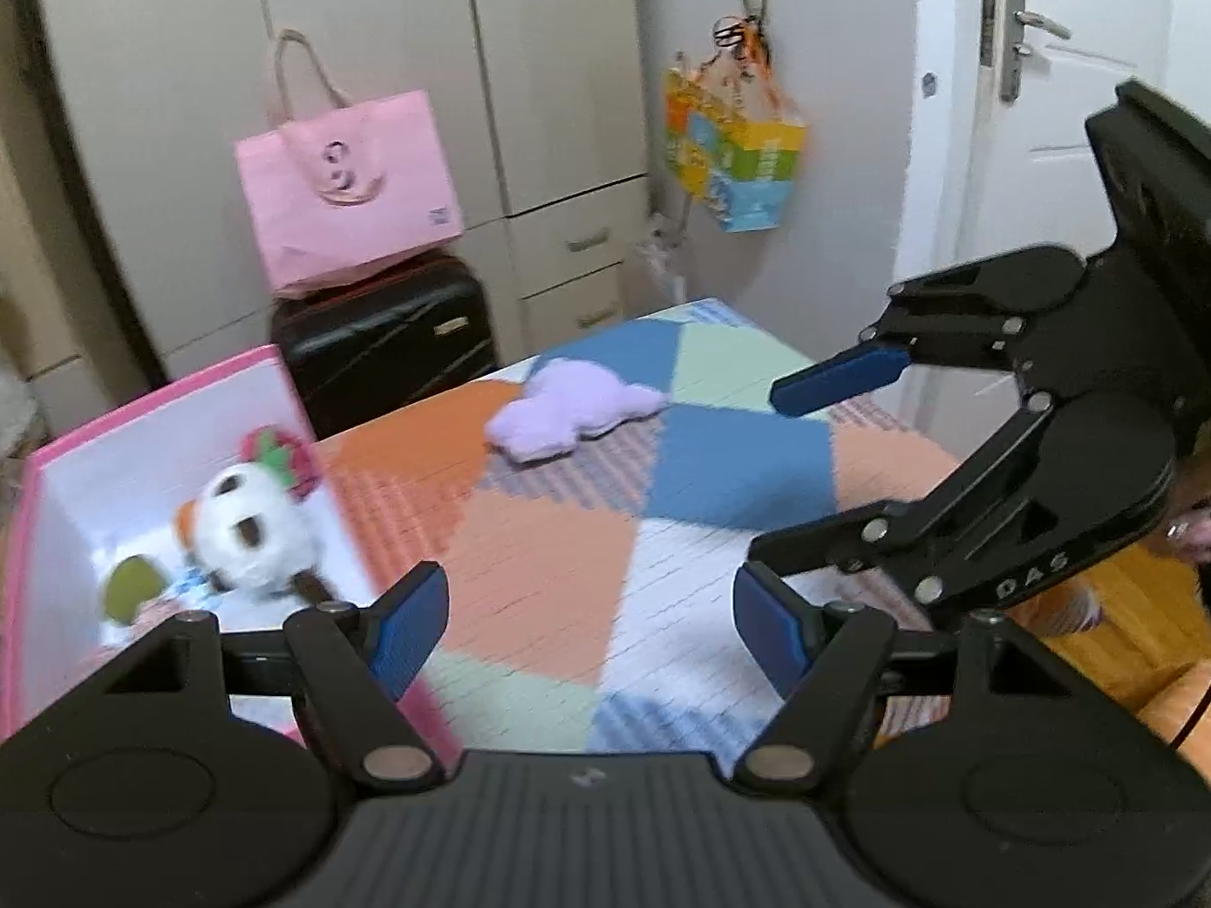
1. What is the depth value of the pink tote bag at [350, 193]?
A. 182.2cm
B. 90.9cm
B.
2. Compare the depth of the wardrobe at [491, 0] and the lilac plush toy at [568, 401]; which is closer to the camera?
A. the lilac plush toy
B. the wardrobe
A.
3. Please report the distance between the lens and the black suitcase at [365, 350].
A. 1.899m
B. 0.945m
B.
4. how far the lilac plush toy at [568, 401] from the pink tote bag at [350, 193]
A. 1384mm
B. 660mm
B.
